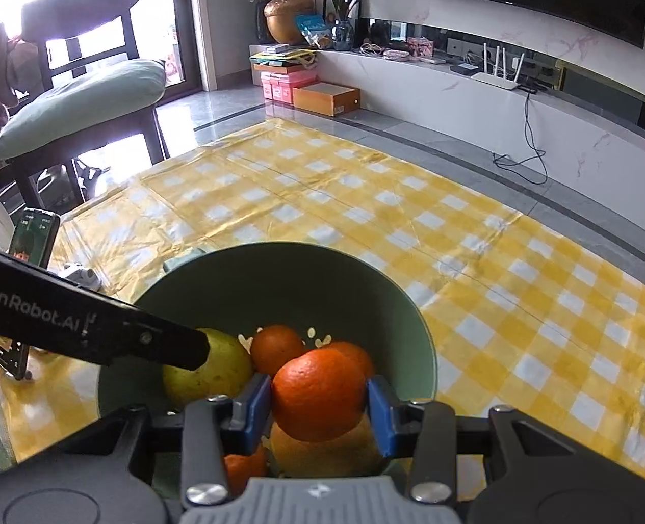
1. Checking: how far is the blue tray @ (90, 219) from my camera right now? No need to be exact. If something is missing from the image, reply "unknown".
unknown
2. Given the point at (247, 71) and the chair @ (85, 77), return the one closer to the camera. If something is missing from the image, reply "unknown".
the chair @ (85, 77)
